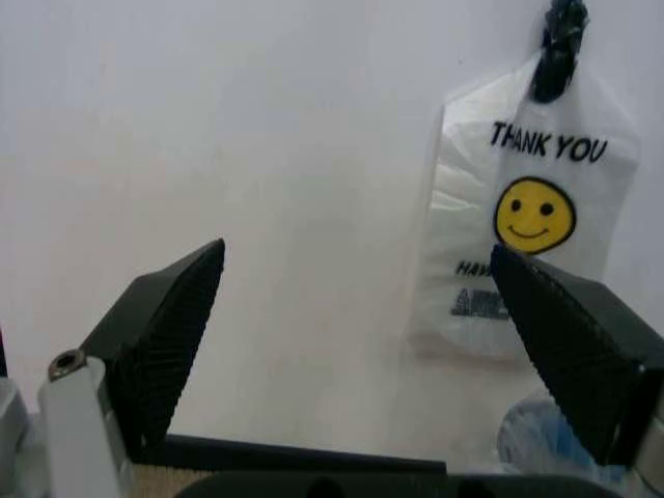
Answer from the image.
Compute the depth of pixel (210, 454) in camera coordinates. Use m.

Approximately 0.588 metres.

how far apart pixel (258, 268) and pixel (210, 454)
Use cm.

That's roughly 27.9 centimetres.

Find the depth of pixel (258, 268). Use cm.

I'd estimate 51.5 centimetres.

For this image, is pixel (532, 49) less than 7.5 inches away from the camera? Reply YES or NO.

NO

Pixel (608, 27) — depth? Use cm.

The depth is 45.8 centimetres.

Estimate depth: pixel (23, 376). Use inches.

About 21.5 inches.

